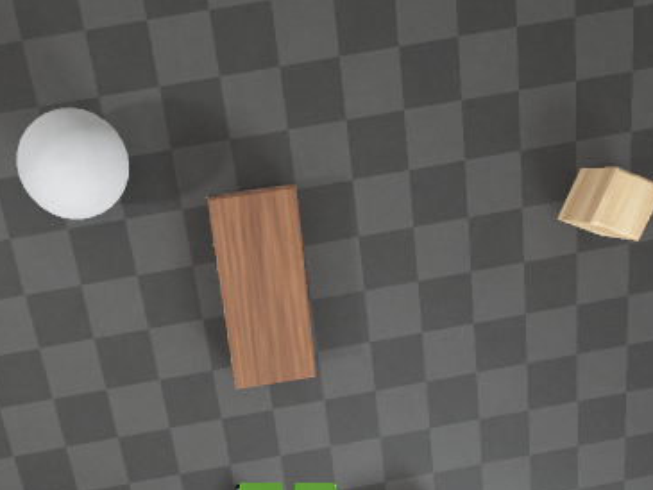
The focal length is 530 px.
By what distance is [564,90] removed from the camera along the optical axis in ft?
0.924

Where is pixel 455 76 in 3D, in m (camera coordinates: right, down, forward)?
(0.054, -0.074, 0.268)

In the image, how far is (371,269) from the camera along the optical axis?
270 mm

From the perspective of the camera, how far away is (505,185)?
0.281m

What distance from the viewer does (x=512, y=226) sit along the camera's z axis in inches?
11.20

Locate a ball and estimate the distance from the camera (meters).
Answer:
[72, 163], 0.190 meters

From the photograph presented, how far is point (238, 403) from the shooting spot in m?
0.262

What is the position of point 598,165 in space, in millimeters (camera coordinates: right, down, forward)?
(125, -35, 291)

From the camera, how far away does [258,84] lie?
24.7 cm

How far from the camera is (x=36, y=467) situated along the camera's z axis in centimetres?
24.0

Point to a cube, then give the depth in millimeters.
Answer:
[610, 202], 266 millimeters

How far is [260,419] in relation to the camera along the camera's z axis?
266 mm

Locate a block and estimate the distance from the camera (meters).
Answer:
(263, 285), 0.236 meters
